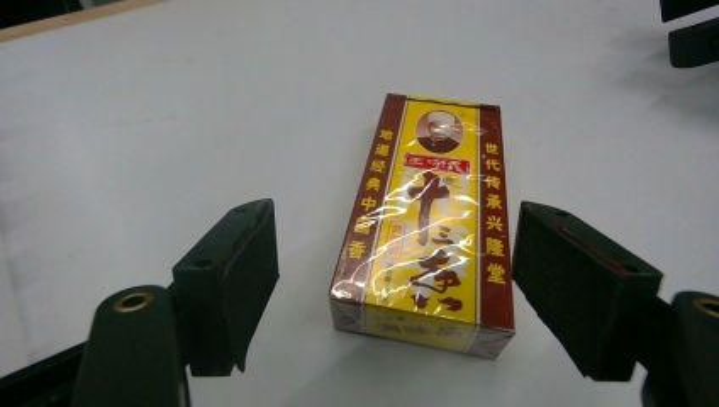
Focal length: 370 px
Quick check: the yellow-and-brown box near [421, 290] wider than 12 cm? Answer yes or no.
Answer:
no
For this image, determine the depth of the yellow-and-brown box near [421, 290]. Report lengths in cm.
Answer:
The depth is 11.8 cm.
